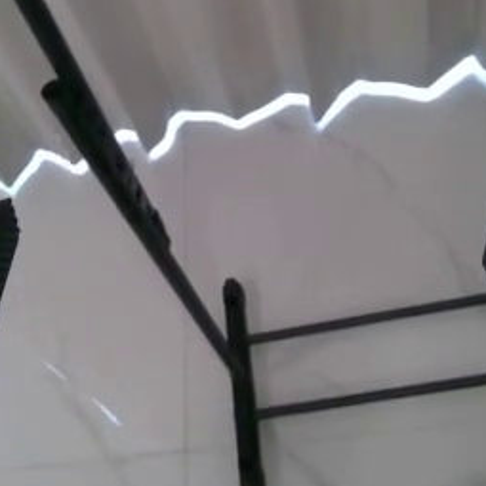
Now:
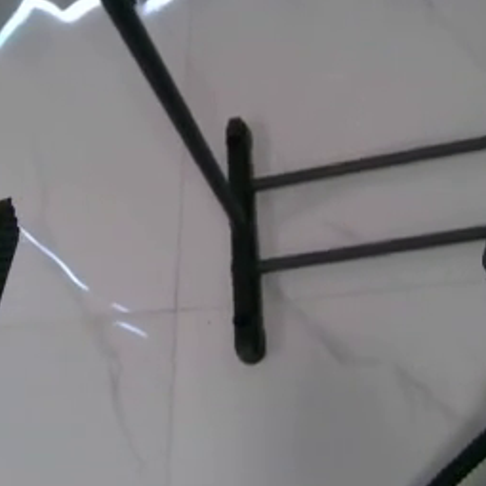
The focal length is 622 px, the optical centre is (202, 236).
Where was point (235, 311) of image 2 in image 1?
[238, 453]
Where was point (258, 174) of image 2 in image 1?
[251, 331]
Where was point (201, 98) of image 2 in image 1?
[198, 254]
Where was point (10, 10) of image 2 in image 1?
[23, 161]
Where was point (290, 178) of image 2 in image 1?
[280, 334]
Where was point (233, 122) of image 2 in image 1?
[229, 283]
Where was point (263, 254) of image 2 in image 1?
[260, 402]
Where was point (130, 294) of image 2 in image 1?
[145, 436]
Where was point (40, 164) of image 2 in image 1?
[58, 312]
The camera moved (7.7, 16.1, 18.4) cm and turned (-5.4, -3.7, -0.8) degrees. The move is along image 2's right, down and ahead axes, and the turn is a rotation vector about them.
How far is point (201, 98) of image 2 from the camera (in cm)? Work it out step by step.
In image 1: (198, 254)
Lens distortion: small
Corrected for the turn = (198, 254) rotated by (5.4, 3.7, 0.8) degrees = (238, 196)
Disparity in y = 196 - 98 = 98 px
Pixels from centre = 196 - 236 = -40 px
Depth = (focal length * move down - pixels from centre * move ahead) / disparity = (622 * 16.1 - (-40) * 18.4) / 98 = (10014.2 - (-736)) / 98 = 10750.2 / 98 = 109.7 cm
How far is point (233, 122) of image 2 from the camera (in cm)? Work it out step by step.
In image 1: (229, 283)
Lens distortion: small
Corrected for the turn = (229, 283) rotated by (5.4, 3.7, 0.8) degrees = (269, 225)
Disparity in y = 225 - 122 = 103 px
Pixels from centre = 225 - 236 = -11 px
Depth = (focal length * move down - pixels from centre * move ahead) / disparity = (622 * 16.1 - (-11) * 18.4) / 103 = (10014.2 - (-202.4)) / 103 = 10216.6 / 103 = 99.2 cm
